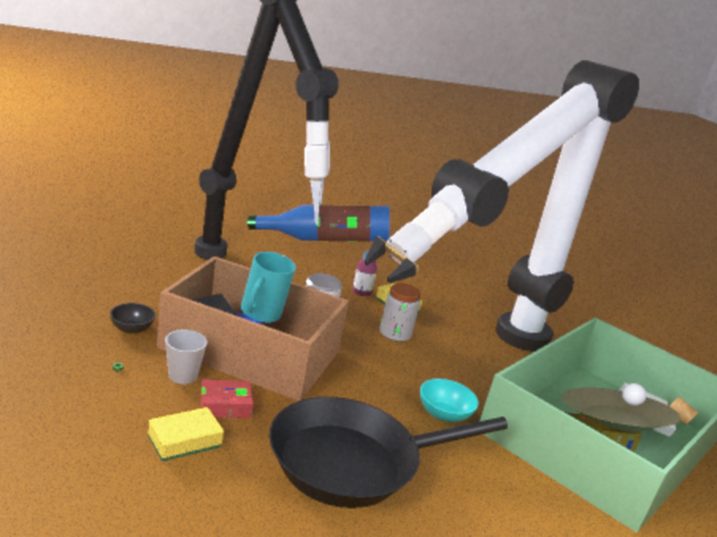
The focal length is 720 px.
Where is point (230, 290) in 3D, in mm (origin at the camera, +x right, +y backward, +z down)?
(-265, -1476, 46)

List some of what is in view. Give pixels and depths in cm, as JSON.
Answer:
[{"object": "sponge", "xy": [184, 434], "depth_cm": 108.3}, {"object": "cup", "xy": [181, 360], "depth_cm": 122.4}, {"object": "jar", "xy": [400, 312], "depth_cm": 150.3}, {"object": "pan", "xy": [354, 449], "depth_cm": 118.0}]

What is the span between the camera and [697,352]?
1.76m

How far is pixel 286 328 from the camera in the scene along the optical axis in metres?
1.46

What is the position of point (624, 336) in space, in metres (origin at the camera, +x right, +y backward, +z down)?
(0.541, -1.506, 0.140)

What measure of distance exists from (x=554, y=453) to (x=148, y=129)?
1.96m

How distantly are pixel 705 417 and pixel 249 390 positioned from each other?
88.5cm

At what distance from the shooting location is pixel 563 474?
3.951ft

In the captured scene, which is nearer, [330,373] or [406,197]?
[330,373]

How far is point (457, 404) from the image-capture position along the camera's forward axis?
1.35m

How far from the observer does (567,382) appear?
151.2 cm

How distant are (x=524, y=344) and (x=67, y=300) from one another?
977 mm

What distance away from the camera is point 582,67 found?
1.41 m

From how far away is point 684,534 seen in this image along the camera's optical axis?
115.8 cm

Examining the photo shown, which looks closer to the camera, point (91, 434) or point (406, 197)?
point (91, 434)

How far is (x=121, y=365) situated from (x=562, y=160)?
94.0cm

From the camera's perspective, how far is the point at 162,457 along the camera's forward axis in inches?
41.92
